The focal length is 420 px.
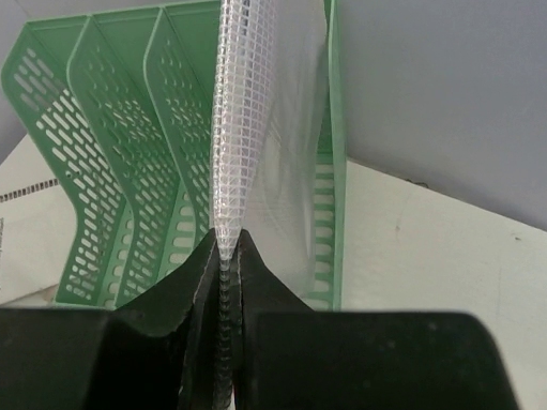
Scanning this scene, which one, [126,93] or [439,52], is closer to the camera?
[439,52]

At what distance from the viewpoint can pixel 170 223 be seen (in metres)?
0.59

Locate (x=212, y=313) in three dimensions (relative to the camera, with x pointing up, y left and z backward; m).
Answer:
(-0.022, 0.013, -0.086)

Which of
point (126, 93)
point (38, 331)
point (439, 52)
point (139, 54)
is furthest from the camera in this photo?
point (126, 93)

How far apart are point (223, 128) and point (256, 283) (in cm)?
5.1

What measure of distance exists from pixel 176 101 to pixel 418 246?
13.04 inches

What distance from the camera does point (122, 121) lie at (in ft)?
1.53

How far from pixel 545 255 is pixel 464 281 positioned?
0.09 m

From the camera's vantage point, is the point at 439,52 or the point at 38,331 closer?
the point at 38,331

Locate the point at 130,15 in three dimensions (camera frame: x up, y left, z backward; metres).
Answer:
(0.185, 0.140, -0.394)

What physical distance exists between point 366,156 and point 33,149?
1.863 feet

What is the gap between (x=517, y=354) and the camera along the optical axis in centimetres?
45.3

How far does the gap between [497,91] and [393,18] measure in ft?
0.37

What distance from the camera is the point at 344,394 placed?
3.1 centimetres

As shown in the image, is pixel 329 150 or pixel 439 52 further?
pixel 329 150

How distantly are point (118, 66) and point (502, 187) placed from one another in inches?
17.91

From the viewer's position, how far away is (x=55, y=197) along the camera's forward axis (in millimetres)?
656

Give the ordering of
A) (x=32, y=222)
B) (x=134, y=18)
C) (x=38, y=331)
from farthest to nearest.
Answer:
1. (x=32, y=222)
2. (x=134, y=18)
3. (x=38, y=331)

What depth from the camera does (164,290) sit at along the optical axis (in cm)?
9.0

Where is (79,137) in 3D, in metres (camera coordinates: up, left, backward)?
(0.085, 0.243, -0.508)

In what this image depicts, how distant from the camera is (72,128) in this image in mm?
493

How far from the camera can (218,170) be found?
0.12 meters

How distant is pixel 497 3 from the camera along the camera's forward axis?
12.14 inches
